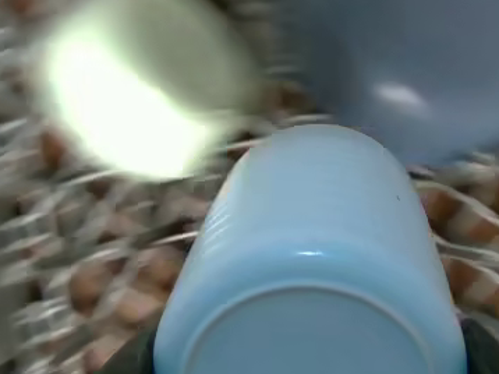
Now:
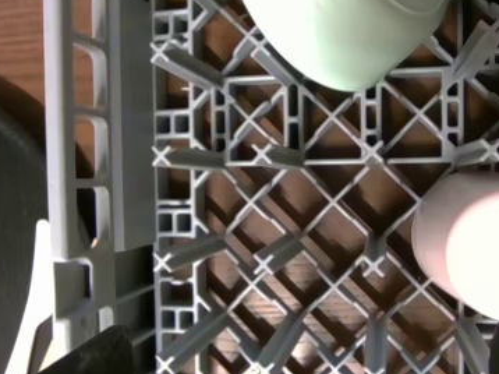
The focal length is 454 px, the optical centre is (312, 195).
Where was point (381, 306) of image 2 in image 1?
hidden
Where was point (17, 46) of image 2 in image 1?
out of view
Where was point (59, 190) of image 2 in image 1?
out of view
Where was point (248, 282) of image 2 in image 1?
hidden
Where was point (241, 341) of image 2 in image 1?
out of view
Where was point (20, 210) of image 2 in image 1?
out of view
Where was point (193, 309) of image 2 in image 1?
out of view
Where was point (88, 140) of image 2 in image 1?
out of view
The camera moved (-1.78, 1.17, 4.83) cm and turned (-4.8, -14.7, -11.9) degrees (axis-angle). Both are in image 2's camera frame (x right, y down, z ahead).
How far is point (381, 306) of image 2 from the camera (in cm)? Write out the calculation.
Match in image 1: hidden, so can't triangulate
Depth by eye ≈ 30.5 cm
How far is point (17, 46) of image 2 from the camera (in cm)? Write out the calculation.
Match in image 1: out of view, so can't triangulate
Depth by eye ≈ 34.1 cm
